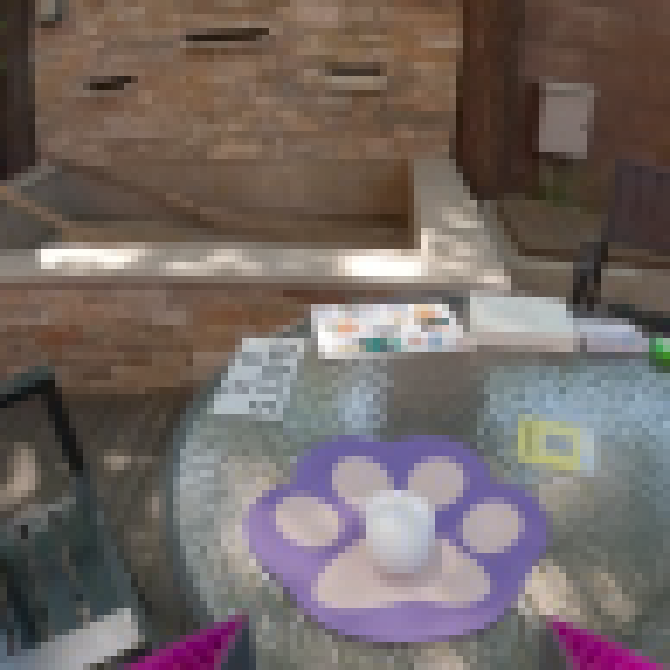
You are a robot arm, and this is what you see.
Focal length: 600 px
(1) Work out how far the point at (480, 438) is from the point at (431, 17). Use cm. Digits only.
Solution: 301.1
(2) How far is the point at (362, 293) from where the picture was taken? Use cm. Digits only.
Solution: 172.6
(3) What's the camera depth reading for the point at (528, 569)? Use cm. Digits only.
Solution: 47.7
